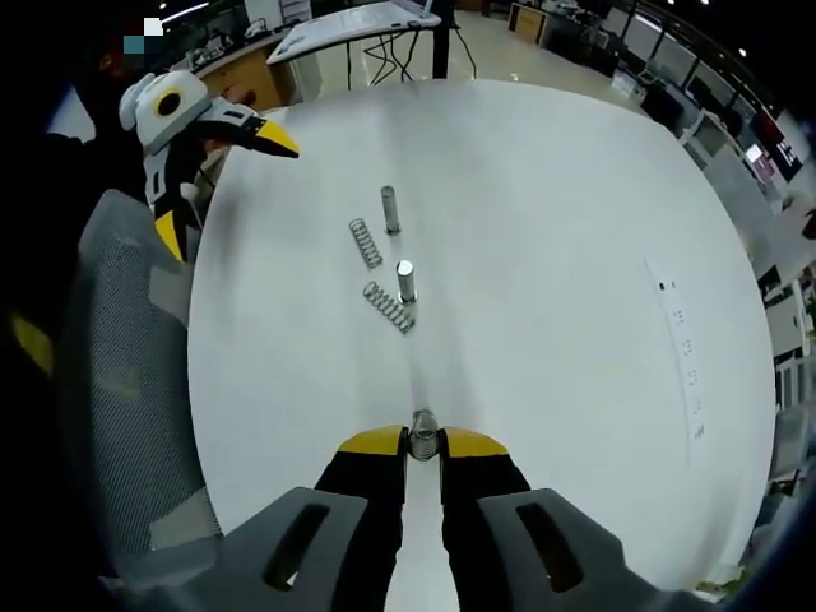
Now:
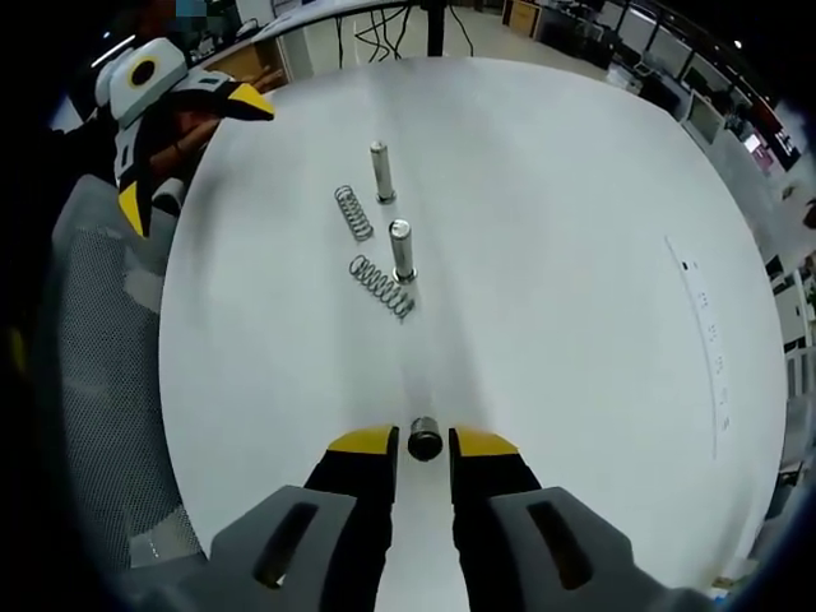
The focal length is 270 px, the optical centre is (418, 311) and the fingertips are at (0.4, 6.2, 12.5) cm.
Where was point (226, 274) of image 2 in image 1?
[252, 292]
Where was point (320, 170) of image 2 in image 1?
[334, 196]
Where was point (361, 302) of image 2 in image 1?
[370, 319]
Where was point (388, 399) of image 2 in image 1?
[395, 403]
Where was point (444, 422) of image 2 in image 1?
[441, 424]
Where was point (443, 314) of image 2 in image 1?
[440, 330]
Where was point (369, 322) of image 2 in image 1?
[377, 336]
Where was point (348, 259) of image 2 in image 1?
[361, 285]
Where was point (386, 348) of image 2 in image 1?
[392, 359]
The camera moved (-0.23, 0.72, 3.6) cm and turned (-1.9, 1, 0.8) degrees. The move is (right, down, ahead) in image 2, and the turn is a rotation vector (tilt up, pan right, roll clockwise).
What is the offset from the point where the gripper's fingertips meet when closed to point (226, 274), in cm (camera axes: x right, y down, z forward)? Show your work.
Match in image 1: (252, 292)
Lens distortion: too large to triangulate
Depth ≈ 19.5 cm
Right of the camera ≈ -17.1 cm
Down from the camera ≈ -3.3 cm
From the fingertips = (right, down, depth) - fingertips = (-17.1, -3.3, 19.5) - (0.4, 6.2, 12.5) = (-17.5, -9.5, 7.0) cm
Between the fingers? no
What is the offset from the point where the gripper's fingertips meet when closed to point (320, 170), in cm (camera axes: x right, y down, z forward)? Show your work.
Match in image 1: (334, 196)
Lens distortion: too large to triangulate
Depth ≈ 22.8 cm
Right of the camera ≈ -9.6 cm
Down from the camera ≈ -14.0 cm
From the fingertips = (right, down, depth) - fingertips = (-9.6, -14.0, 22.8) - (0.4, 6.2, 12.5) = (-10.0, -20.2, 10.3) cm
Between the fingers? no
